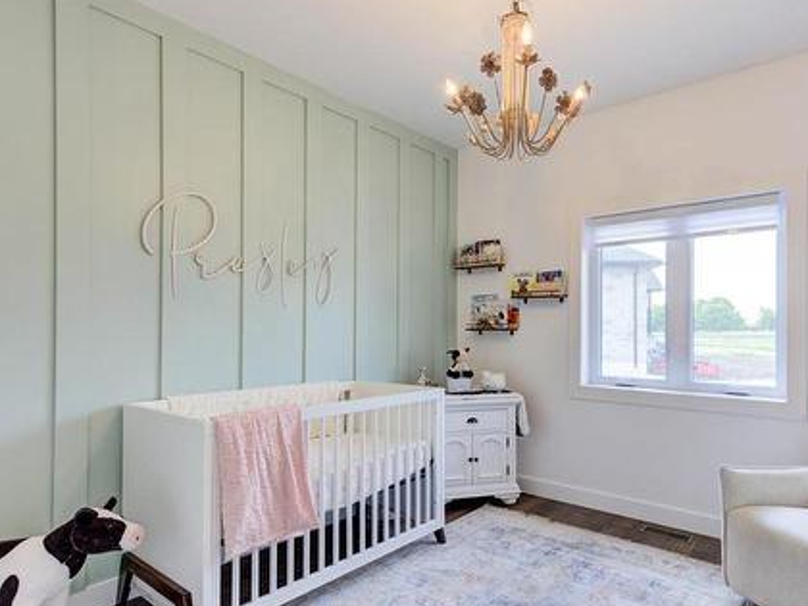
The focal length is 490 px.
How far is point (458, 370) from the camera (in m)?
3.223
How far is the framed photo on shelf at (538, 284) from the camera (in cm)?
321.5
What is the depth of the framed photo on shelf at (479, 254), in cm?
347.9
